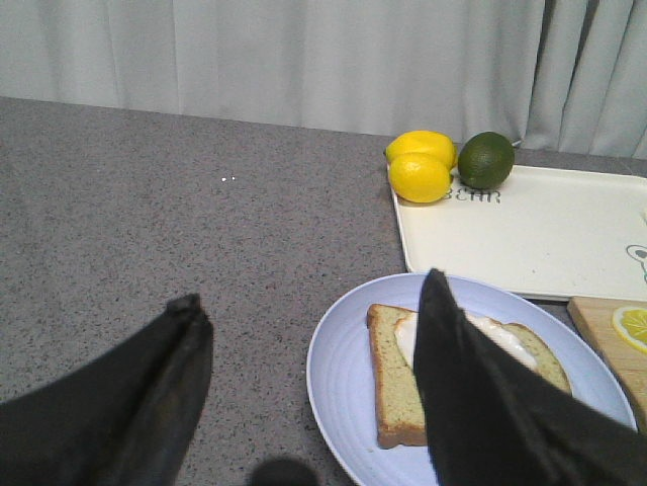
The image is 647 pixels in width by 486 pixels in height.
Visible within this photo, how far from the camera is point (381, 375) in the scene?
0.359 m

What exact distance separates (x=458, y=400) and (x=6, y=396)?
36.1cm

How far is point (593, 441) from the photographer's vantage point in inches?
2.59

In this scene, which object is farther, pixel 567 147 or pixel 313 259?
pixel 567 147

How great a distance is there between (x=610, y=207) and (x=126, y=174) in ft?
1.981

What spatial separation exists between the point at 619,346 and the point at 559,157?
419mm

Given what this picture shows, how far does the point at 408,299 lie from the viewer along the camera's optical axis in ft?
1.430

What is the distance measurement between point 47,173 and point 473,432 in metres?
0.626

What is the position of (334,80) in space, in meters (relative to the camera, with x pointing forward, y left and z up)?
(0.729, -0.014, 0.205)

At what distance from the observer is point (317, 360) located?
363mm

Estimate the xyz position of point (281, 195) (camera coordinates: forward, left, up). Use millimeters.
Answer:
(596, 52, 30)

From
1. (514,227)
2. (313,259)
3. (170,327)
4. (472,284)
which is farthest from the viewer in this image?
(514,227)

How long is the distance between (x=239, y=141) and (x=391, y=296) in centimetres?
37.9

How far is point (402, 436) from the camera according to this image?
32.9cm

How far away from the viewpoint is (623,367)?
1.291 feet

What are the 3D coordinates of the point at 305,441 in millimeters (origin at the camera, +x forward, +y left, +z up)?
(337, 13, -149)

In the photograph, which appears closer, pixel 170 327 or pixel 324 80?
pixel 170 327

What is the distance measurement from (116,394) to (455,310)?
0.064 meters

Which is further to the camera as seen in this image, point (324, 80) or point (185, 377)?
point (324, 80)

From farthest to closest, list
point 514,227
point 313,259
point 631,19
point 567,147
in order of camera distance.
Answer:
1. point 567,147
2. point 631,19
3. point 514,227
4. point 313,259

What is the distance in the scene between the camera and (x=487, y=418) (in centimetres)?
8.2

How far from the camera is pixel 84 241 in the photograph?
0.493 meters

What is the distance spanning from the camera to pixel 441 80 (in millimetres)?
726
